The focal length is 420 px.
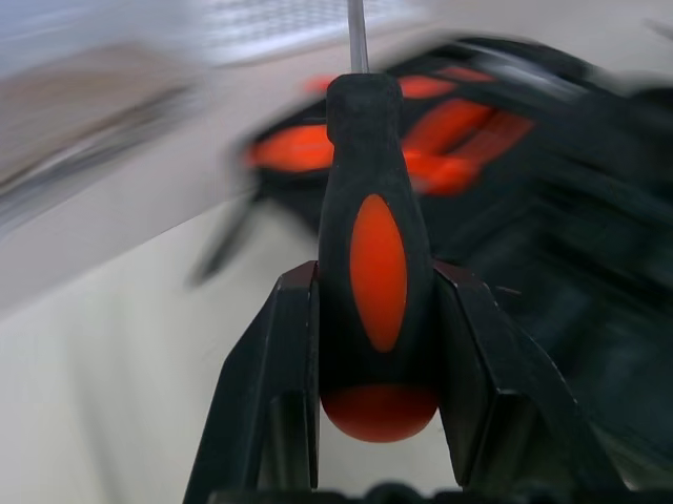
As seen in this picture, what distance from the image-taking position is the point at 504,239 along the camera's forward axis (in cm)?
19.7

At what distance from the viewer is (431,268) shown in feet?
0.27

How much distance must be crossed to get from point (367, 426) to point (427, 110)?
0.812 ft

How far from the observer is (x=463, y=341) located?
66 mm

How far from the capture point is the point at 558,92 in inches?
11.51

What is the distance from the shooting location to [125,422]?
176mm

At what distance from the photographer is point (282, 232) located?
0.784 ft

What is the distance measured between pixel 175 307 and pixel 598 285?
0.20 meters

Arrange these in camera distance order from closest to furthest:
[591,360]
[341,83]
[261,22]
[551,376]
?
1. [551,376]
2. [341,83]
3. [591,360]
4. [261,22]

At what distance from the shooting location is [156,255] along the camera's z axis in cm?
24.1

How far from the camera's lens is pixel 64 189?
29.3cm

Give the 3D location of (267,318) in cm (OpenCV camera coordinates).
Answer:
(-1.2, 1.1, 7.2)

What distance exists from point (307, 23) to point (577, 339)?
37.7 cm

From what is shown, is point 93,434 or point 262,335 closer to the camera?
point 262,335

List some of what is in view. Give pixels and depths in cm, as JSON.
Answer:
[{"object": "orange-and-black screwdriver", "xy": [378, 263], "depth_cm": 7.8}]

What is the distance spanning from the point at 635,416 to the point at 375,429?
0.12 m

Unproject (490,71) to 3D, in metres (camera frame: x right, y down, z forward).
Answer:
(0.118, -0.142, 0.313)

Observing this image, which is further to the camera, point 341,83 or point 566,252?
point 566,252
